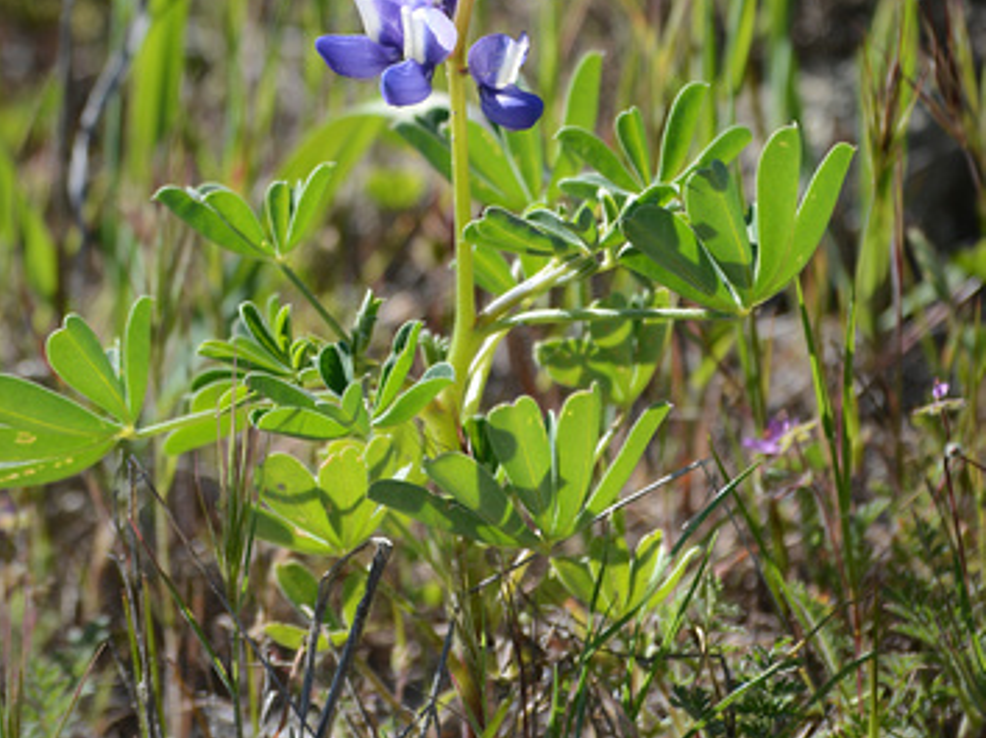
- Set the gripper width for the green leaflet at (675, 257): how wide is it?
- 1.0 centimetres
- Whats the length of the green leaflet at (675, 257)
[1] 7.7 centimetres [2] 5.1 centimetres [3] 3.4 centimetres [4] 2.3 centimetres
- [4] 2.3 centimetres
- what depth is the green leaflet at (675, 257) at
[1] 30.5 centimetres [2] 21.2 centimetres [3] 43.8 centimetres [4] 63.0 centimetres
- [1] 30.5 centimetres
